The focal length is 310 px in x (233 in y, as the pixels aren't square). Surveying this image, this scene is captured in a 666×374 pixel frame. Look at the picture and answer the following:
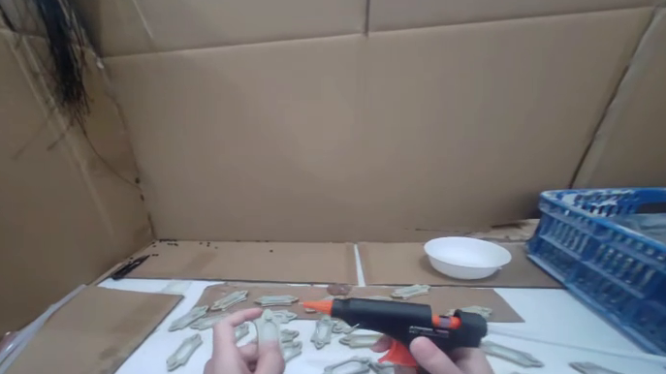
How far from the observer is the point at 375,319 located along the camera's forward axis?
0.203 m

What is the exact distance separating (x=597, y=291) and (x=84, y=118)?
79.1 cm

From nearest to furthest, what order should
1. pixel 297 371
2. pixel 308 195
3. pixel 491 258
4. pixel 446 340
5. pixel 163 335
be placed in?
pixel 446 340 < pixel 297 371 < pixel 163 335 < pixel 491 258 < pixel 308 195

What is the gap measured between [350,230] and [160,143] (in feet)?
1.390

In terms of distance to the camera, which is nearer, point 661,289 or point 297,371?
point 297,371

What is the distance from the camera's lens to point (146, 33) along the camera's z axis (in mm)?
512

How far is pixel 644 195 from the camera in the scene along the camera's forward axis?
1.897 ft

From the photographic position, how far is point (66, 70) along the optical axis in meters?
0.412

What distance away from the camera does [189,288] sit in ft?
1.413

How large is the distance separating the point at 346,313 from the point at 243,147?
18.19 inches

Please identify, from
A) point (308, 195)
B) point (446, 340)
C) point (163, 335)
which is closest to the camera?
point (446, 340)

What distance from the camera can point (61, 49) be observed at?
1.314ft

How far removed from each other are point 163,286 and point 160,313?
3.25 inches

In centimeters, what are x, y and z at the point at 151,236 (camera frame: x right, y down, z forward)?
(-40.0, 14.2, 61.3)

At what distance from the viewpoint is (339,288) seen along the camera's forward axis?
1.453 feet

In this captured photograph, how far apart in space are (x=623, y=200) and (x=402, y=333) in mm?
578

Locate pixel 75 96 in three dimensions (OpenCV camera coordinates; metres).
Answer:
(-0.361, -0.166, 0.432)

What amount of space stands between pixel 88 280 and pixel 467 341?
0.579 m

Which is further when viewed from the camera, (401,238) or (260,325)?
(401,238)

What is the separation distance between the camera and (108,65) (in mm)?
523

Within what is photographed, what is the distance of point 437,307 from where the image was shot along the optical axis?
0.399m

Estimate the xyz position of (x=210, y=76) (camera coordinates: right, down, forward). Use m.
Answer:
(-0.202, -0.230, 0.537)

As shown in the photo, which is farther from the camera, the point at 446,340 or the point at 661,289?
the point at 661,289
